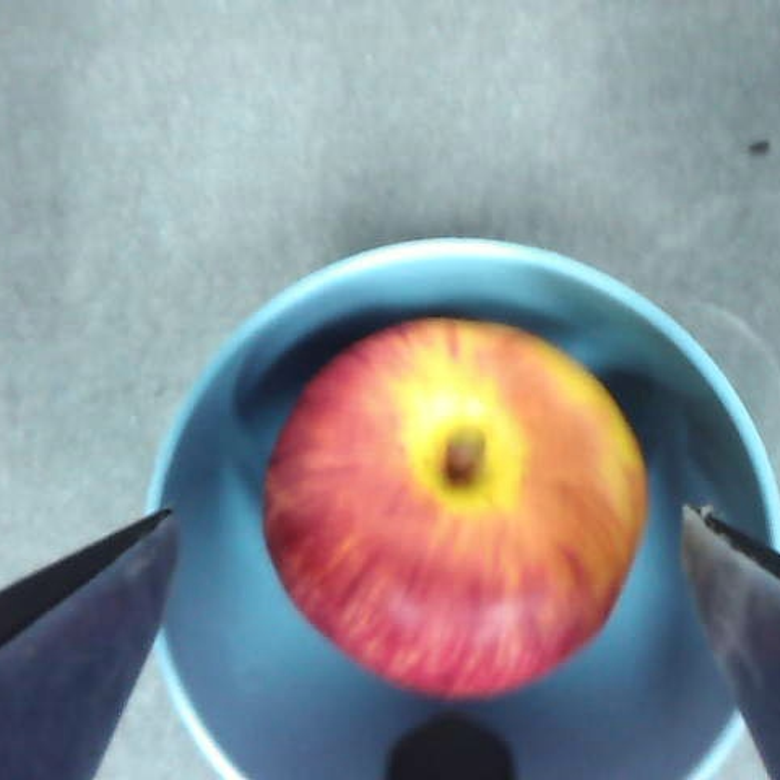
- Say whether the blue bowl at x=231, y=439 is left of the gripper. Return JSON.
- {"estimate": true}
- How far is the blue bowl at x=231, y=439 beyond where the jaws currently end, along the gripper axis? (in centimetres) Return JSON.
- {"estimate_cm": 2.9}
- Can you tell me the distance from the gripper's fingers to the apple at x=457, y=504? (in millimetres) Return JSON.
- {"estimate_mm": 7}
